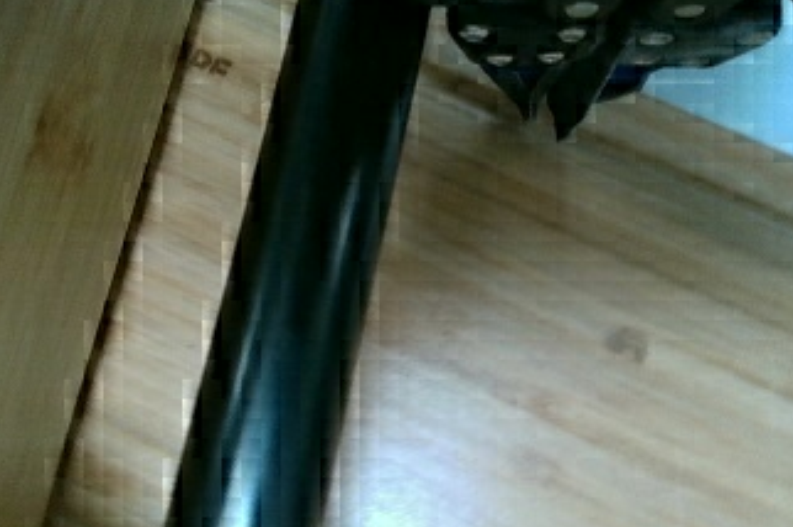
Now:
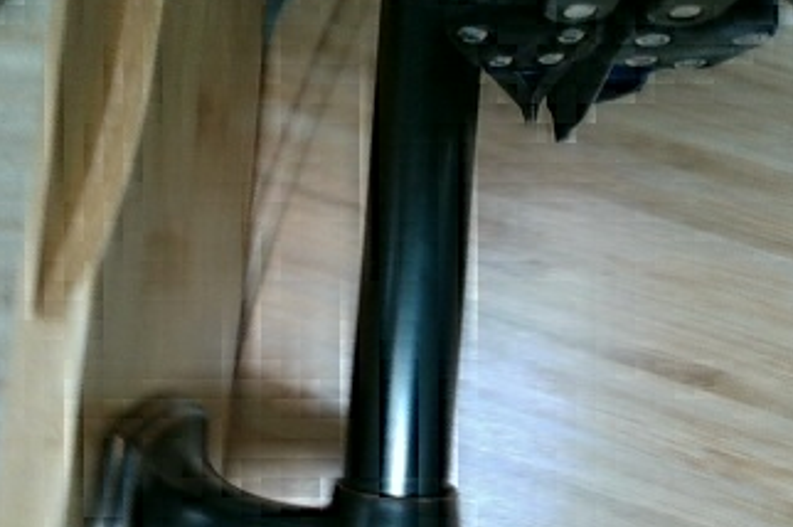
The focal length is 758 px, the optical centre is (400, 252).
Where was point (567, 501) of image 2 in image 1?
out of view
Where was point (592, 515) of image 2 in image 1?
out of view
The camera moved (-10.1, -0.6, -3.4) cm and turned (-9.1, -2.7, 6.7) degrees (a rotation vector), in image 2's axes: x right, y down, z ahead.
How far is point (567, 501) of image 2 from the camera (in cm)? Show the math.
In image 1: out of view, so can't triangulate
Estimated depth ~ 21.4 cm
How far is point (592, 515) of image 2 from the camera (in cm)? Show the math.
In image 1: out of view, so can't triangulate
Estimated depth ~ 21.4 cm
